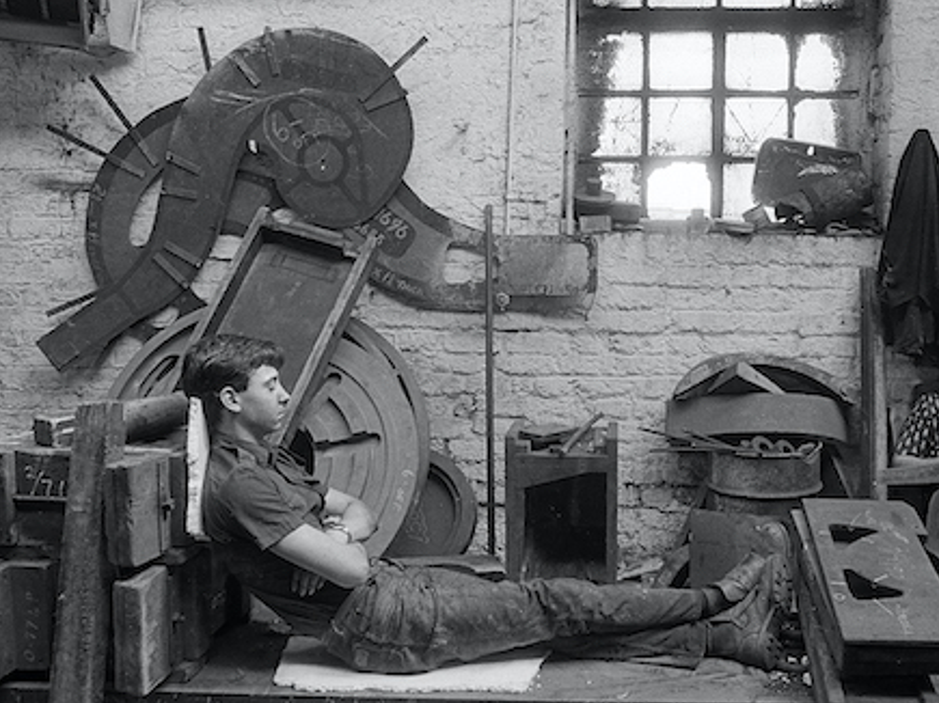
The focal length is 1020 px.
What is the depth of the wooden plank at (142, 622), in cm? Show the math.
Edge pixels: (142, 571), (143, 696)
Actual size ~ 35.9 cm
Size in pixels = sqrt((143 - 142)**2 + (696 - 571)**2) = 125 px
Distance = focal length * actual size / size in pixels = 1020 * 35.9 / 125 = 292.9 cm
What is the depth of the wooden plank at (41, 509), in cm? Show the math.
Edge pixels: (52, 448), (48, 555)
Actual size ~ 32.7 cm
Size in pixels = sqrt((52 - 48)**2 + (555 - 448)**2) = 107 px
Distance = focal length * actual size / size in pixels = 1020 * 32.7 / 107 = 311.7 cm
